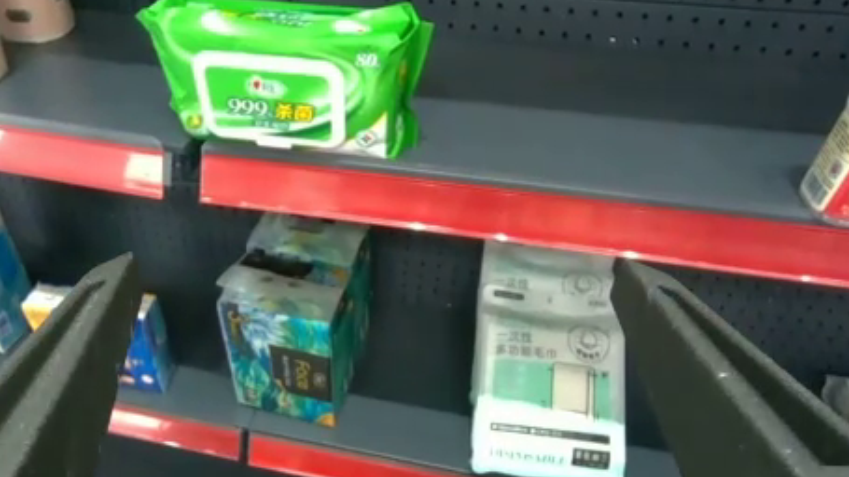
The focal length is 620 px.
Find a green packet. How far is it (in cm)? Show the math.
Location: (292, 73)
Opposite edges: (164, 67), (417, 81)
Size in the image = √((417 − 164)² + (81 − 67)²) = 253 px
Actual size ≈ 18.7 cm
Distance = focal length × actual size / size in the image = 620 × 18.7 / 253 = 45.8 cm
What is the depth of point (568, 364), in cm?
72.1
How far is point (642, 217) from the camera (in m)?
0.439
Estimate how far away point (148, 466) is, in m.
1.083
